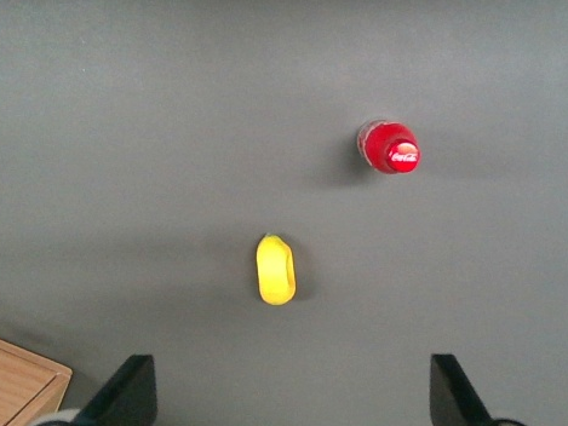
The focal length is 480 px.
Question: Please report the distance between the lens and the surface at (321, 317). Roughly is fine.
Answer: 0.62 m

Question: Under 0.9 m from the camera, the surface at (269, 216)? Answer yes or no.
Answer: yes

